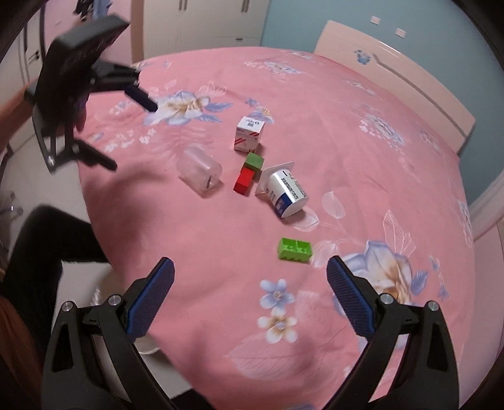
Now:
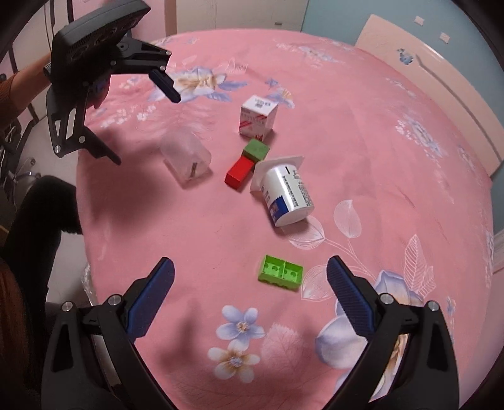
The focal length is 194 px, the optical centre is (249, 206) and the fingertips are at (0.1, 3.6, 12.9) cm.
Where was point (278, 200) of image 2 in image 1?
[282, 196]
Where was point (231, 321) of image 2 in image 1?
[269, 292]
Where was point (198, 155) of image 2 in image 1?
[213, 169]
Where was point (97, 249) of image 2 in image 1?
[135, 258]
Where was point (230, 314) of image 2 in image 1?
[267, 286]
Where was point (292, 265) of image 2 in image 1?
[302, 243]
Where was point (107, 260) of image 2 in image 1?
[148, 266]
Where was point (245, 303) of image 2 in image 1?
[275, 277]
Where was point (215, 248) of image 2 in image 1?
[241, 239]
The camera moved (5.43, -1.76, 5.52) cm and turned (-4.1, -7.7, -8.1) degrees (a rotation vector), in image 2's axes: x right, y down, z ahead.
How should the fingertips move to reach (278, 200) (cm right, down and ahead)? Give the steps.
In image 1: (282, 196)
Lens distortion: small
Without the rotation = (282, 196) rotated by (4.1, 7.7, 8.1) degrees = (312, 188)
Parallax in x = 312 - 278 = 34 px
Pixels from centre = 312 - 249 = 63 px
Depth = (focal length * move right - pixels from centre * move ahead) / parallax = (194 * 5.43 - 63 * 5.52) / 34 = (1053.42 - 347.76) / 34 = 705.66 / 34 = 20.8 cm
Right of the camera = (x - centre x) * depth / focal length = (278 - 249) * 20.8 / 194 = 3.1 cm
Down from the camera = (y - centre y) * depth / focal length = (200 - 206) * 20.8 / 194 = -0.6 cm
From the fingertips = (right, down, depth) - fingertips = (3.1, -0.6, 20.8) - (0.1, 3.6, 12.9) = (3.0, -4.2, 7.9) cm
Between the fingers? no
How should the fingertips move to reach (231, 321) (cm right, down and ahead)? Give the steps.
In image 1: (269, 292)
Lens distortion: noticeable, but triangulation still works here
Without the rotation = (269, 292) rotated by (4.1, 7.7, 8.1) degrees = (283, 281)
Parallax in x = 283 - 231 = 52 px
Pixels from centre = 283 - 249 = 34 px
Depth = (focal length * move right - pixels from centre * move ahead) / parallax = (194 * 5.43 - 34 * 5.52) / 52 = (1053.42 - 187.68) / 52 = 865.74 / 52 = 16.6 cm
Right of the camera: about -1.8 cm
Down from the camera: about 11.4 cm
From the fingertips = (right, down, depth) - fingertips = (-1.8, 11.4, 16.6) - (0.1, 3.6, 12.9) = (-1.9, 7.8, 3.7) cm
Between the fingers? no
